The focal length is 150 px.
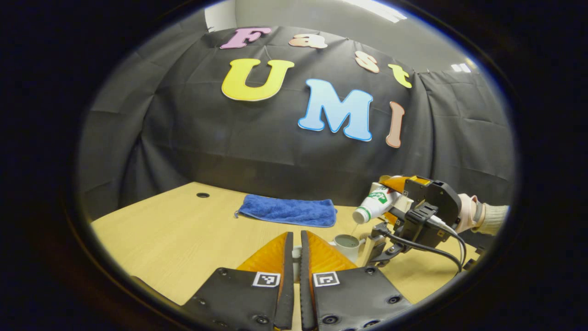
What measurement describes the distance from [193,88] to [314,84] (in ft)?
2.061

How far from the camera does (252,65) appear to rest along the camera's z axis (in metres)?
0.548

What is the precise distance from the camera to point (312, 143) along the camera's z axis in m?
0.665

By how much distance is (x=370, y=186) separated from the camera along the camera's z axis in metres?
0.728

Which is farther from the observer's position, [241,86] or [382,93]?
[382,93]

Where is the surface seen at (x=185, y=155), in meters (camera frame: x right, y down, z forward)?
(-0.544, -0.075, 0.566)

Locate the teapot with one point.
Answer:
(347, 246)

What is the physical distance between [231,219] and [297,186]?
0.368 meters

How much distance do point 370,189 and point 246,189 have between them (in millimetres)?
620

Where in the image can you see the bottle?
(374, 205)

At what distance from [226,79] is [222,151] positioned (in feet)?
1.327

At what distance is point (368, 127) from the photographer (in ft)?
2.244

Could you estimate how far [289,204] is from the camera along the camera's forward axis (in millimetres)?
552

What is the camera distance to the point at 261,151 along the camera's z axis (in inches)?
25.08

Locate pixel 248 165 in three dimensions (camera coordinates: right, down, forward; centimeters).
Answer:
(-21.6, -2.0, 63.8)

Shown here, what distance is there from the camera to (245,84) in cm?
55.9

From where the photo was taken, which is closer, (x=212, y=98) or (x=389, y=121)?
(x=212, y=98)

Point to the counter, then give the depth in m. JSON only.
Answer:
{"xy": [183, 239], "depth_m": 0.216}

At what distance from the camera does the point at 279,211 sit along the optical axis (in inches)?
18.91
